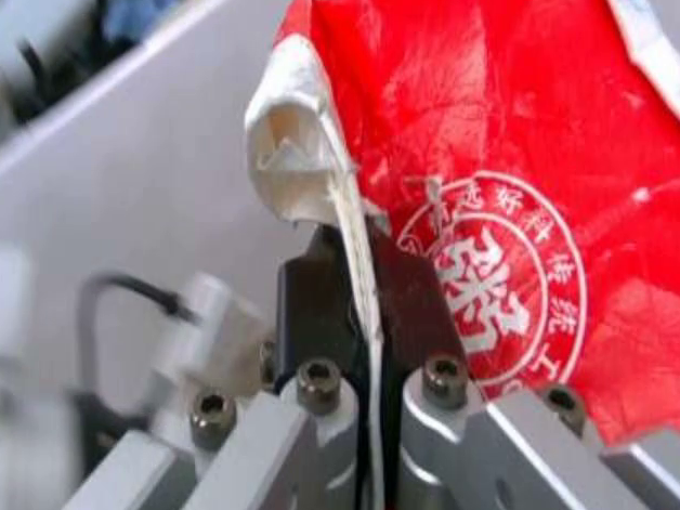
Tell me by how much the spot at pixel x=130, y=384 is farther from the camera than the spot at pixel x=11, y=240.
14.8 cm
Tell me by how much the spot at pixel x=27, y=209 is farther from the camera than the spot at pixel x=541, y=48.
47.8 cm
Tell me by how much the spot at pixel x=114, y=312 is farther from the camera than the spot at pixel x=585, y=13.
58.4 cm
Find the depth of the spot at pixel x=253, y=50.
71.0 cm
